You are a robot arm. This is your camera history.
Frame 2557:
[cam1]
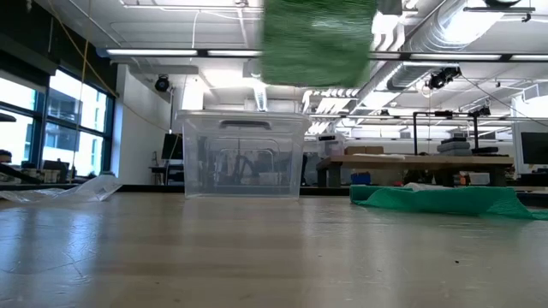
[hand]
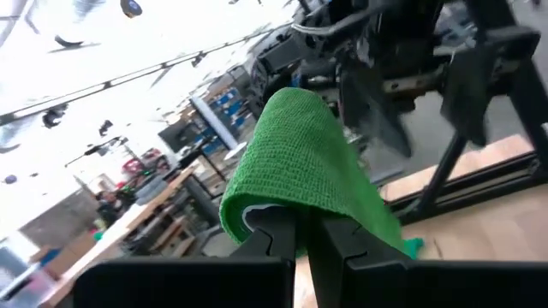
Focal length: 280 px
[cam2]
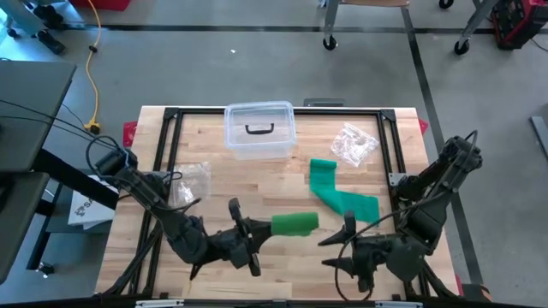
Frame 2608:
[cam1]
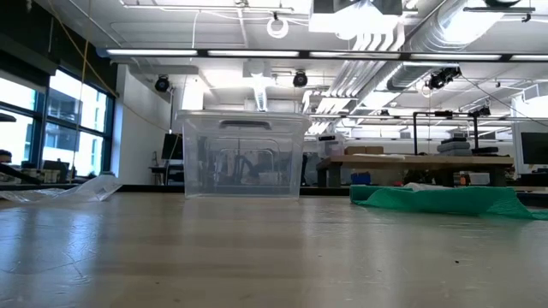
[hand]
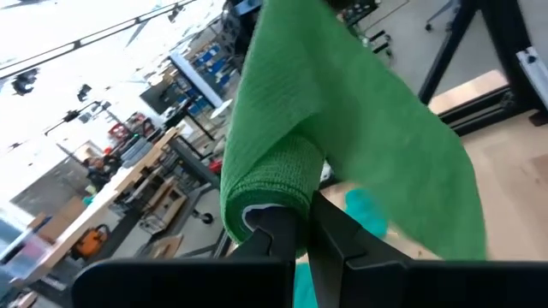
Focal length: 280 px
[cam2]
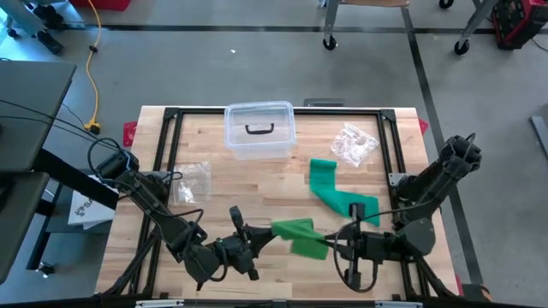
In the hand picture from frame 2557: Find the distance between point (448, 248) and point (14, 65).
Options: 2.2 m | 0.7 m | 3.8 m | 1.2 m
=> 3.8 m
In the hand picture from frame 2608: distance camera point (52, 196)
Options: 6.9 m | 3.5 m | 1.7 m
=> 3.5 m
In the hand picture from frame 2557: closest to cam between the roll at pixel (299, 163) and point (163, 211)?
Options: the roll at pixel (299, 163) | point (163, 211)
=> the roll at pixel (299, 163)
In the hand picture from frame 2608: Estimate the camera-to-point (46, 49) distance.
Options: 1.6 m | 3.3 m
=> 3.3 m
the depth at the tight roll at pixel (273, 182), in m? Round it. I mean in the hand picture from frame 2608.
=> 0.1 m.
